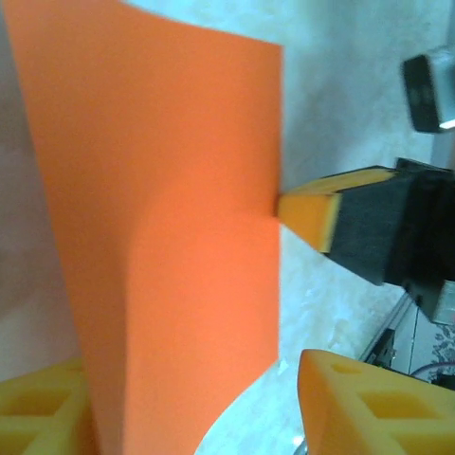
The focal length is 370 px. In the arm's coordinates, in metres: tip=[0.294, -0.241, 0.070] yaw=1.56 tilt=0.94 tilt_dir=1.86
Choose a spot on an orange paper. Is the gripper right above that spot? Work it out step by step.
Orange paper: at (154, 111)
Spot straight below the gripper: (82, 308)
Offset right in the image: about 0.034 m
Offset up in the image: about 0.067 m
Image right, in the arm's axes = (cos(yaw), sin(yaw)) = (cos(1.56), sin(1.56)) = (0.011, 1.000)
Image up, in the arm's axes = (-sin(yaw), cos(yaw)) = (-1.000, 0.011)
Move = offset right * image right + offset up * image up = 0.034 * (0.011, 1.000) + 0.067 * (-1.000, 0.011) = (-0.067, 0.035) m
Target = tip + move = (0.294, -0.241) + (-0.067, 0.035) = (0.227, -0.206) m
Distance to move = sqrt((-0.067)^2 + 0.035^2) = 0.076 m
Lined up (within 0.02 m)? 0.076 >= 0.02, so no
